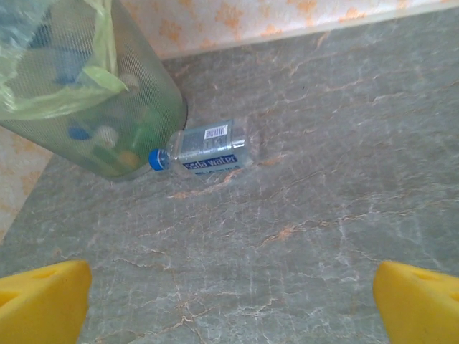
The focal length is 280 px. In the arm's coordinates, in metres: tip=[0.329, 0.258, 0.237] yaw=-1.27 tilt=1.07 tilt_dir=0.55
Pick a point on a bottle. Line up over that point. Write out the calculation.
Bottle: pixel (224, 146)
Spot straight below the gripper: (330, 320)
Gap right in the picture: about -0.084 m
Gap up in the picture: about 0.189 m
Picture right, in the arm's axes = (cos(yaw), sin(yaw)) = (cos(-1.27), sin(-1.27)) = (0.296, -0.955)
Picture up, in the arm's axes = (-sin(yaw), cos(yaw)) = (0.955, 0.296)
Move = gap right * picture right + gap up * picture up = -0.084 * (0.296, -0.955) + 0.189 * (0.955, 0.296) = (0.156, 0.136) m
Goal = tip + move = (0.329, 0.258) + (0.156, 0.136) = (0.485, 0.394) m
Distance to move = sqrt(0.156^2 + 0.136^2) = 0.207 m
Lined up before moving (within 0.02 m)? 0.207 >= 0.02, so no
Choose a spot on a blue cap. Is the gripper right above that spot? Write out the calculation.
Blue cap: pixel (155, 154)
Spot straight below the gripper: (330, 320)
Gap right in the picture: about -0.198 m
Gap up in the picture: about 0.215 m
Picture right, in the arm's axes = (cos(yaw), sin(yaw)) = (cos(-1.27), sin(-1.27)) = (0.296, -0.955)
Picture up, in the arm's axes = (-sin(yaw), cos(yaw)) = (0.955, 0.296)
Move = gap right * picture right + gap up * picture up = -0.198 * (0.296, -0.955) + 0.215 * (0.955, 0.296) = (0.147, 0.253) m
Goal = tip + move = (0.329, 0.258) + (0.147, 0.253) = (0.476, 0.511) m
Distance to move = sqrt(0.147^2 + 0.253^2) = 0.293 m
Lined up (within 0.02 m)? 0.293 >= 0.02, so no
